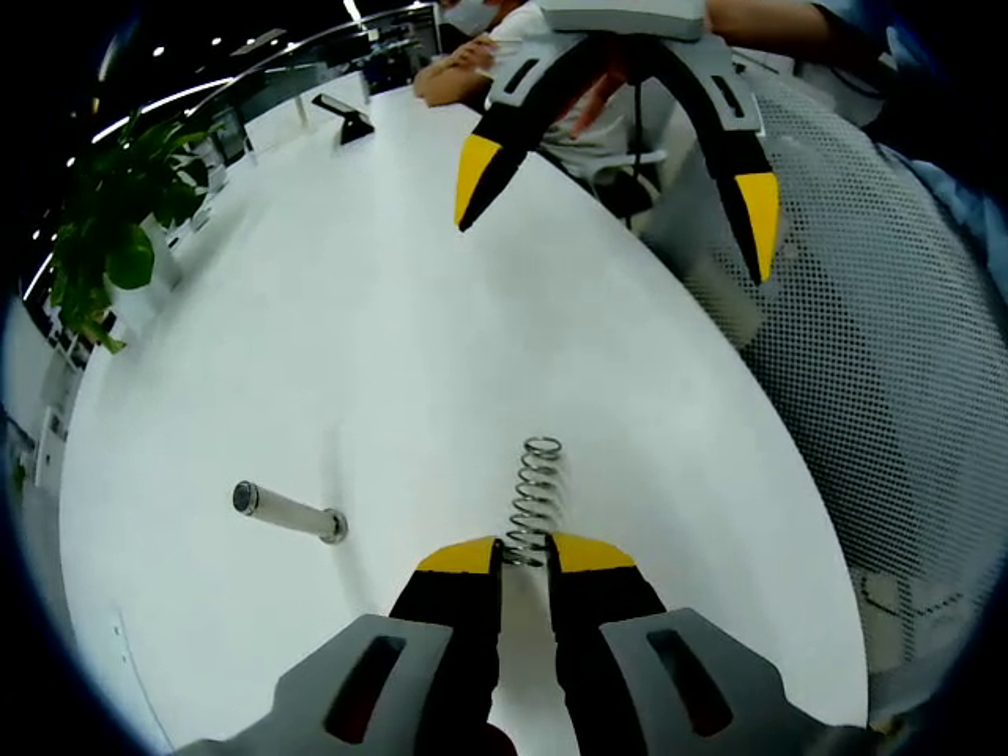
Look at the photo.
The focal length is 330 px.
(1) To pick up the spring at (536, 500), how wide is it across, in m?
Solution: 0.019
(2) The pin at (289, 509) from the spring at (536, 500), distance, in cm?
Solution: 9.8
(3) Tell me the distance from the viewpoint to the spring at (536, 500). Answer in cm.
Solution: 13.0
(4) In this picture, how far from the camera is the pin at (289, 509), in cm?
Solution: 9.5
